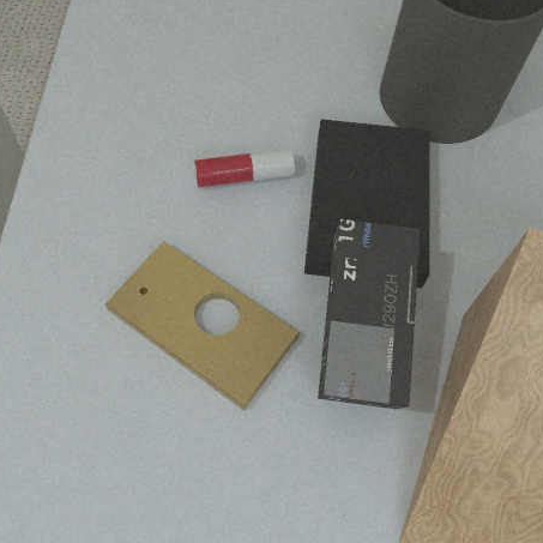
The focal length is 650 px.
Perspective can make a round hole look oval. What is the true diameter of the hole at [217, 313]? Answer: 2.7cm
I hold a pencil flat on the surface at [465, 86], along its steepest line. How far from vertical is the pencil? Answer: 0 degrees
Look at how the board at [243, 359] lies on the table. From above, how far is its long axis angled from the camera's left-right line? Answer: 35 degrees
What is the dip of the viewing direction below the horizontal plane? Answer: 63 degrees
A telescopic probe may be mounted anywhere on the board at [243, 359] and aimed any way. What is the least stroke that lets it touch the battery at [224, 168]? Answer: 4.6cm
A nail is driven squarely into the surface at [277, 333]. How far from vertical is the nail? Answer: 0 degrees
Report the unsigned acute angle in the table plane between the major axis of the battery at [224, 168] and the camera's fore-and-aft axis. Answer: 75 degrees
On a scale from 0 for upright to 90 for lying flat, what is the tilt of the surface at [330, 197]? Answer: 90 degrees
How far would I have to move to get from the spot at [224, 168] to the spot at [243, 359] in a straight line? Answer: 12.8cm
